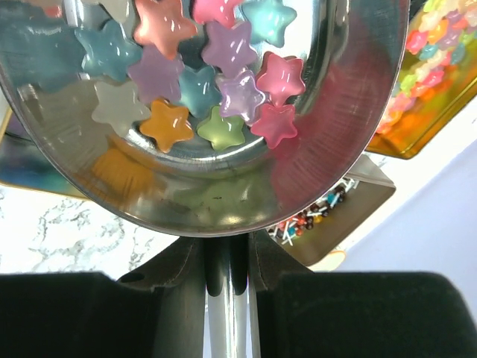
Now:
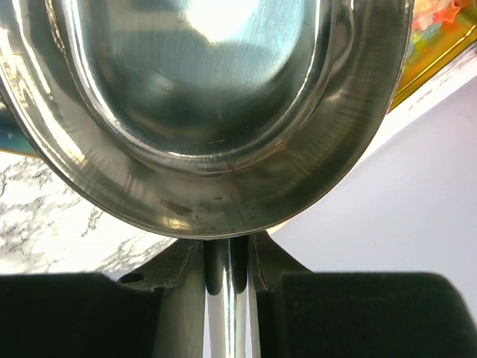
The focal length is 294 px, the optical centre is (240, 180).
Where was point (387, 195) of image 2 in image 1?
[461, 223]
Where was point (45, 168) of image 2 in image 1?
[81, 209]
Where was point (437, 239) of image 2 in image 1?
out of view
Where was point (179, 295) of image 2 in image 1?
on the gripper
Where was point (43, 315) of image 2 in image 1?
on the gripper
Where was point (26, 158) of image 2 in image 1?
[63, 201]
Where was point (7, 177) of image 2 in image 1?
[47, 221]
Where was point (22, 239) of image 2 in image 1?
hidden
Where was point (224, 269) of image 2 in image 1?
moved
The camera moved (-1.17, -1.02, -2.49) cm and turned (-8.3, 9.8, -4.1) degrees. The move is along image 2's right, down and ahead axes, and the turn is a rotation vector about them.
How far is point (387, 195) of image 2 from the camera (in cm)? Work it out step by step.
Match in image 1: (461, 223)
Lens distortion: small
Without the rotation = (461, 223) rotated by (8.3, -9.8, 4.1) degrees = (387, 190)
Disparity in y = 190 - 195 = -5 px, too small to triangulate
Estimated depth ≈ 63.6 cm
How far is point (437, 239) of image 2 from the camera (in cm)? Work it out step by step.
Match in image 1: out of view, so can't triangulate
Estimated depth ≈ 56.8 cm
